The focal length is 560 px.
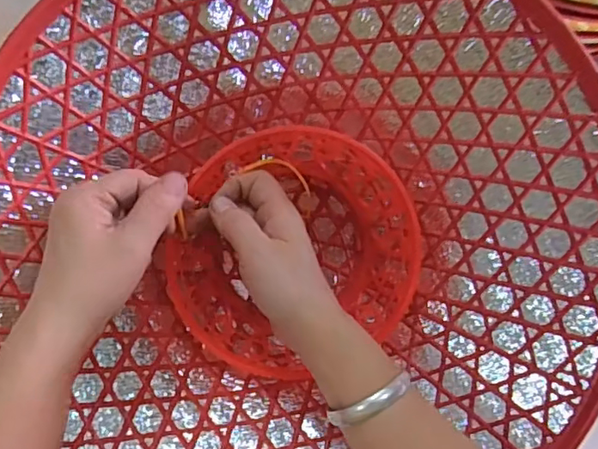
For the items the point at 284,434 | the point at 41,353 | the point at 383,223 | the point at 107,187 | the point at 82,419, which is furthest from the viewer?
the point at 383,223

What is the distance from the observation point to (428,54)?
38.6 cm

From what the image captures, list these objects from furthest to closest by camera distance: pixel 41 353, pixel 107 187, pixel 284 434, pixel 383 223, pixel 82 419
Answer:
pixel 383 223 → pixel 284 434 → pixel 82 419 → pixel 107 187 → pixel 41 353

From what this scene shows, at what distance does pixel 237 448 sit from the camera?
0.40 m

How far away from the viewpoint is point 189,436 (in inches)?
15.38

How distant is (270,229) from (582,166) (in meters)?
0.20

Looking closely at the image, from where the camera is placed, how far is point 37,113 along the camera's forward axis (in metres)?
0.35

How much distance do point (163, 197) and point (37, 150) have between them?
3.74 inches

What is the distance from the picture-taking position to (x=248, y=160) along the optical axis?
1.436 ft

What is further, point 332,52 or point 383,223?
point 383,223

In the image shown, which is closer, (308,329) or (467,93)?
(308,329)

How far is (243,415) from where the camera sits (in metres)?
0.41

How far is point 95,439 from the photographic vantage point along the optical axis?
36.1 centimetres

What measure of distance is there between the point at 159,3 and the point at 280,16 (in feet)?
0.26

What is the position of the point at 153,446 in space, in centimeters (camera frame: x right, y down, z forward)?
(-10.1, 15.4, 37.8)

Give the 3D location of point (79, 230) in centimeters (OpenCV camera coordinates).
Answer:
(-12.3, 0.4, 31.1)

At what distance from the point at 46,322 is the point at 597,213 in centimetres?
33.9

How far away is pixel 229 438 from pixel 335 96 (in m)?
0.26

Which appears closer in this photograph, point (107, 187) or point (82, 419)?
point (107, 187)

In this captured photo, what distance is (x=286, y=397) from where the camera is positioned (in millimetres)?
427

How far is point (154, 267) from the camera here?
0.42 m

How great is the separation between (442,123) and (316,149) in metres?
0.10

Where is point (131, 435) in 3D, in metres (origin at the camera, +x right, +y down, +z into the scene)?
(-0.115, 0.145, 0.375)
